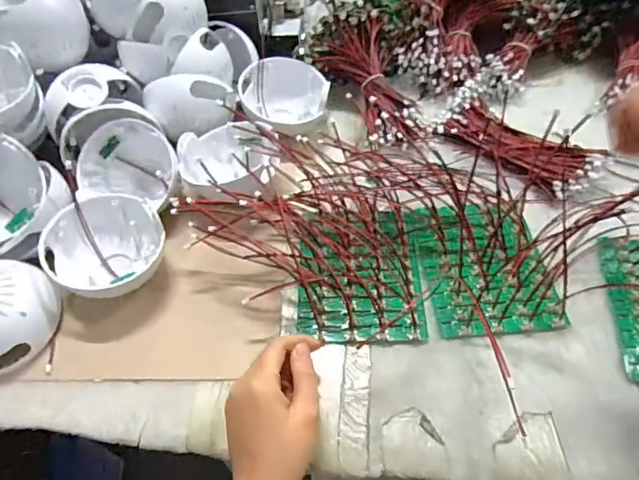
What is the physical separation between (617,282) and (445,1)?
0.441 meters

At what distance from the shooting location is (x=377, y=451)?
409 mm

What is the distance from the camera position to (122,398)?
43.8cm

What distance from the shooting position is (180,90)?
1.849ft

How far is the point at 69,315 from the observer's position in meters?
0.494

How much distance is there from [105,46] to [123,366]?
0.440m

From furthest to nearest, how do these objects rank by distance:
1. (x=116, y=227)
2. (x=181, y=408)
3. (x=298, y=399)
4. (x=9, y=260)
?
(x=116, y=227)
(x=9, y=260)
(x=181, y=408)
(x=298, y=399)

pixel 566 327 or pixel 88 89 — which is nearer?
pixel 566 327

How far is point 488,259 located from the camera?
0.485 meters

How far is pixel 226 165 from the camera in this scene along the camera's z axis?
60.6 centimetres

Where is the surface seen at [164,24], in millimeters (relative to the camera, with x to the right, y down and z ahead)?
(-178, -248, 558)

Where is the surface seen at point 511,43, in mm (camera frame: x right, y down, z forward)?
(272, -279, 689)

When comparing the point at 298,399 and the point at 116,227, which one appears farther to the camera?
the point at 116,227

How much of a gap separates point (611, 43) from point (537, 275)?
1.424 feet

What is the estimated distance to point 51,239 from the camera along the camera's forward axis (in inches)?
18.80

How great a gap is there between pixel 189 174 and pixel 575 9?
59.7 cm

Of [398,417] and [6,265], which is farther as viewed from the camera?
[6,265]

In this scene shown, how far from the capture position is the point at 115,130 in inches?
21.48

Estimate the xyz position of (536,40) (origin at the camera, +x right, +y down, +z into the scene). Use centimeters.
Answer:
(30.9, -28.4, 69.0)

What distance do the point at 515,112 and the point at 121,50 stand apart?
52.2 centimetres

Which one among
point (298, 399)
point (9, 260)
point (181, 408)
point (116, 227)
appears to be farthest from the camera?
point (116, 227)

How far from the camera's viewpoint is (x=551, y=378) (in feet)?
1.456

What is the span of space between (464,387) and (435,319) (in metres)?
0.070
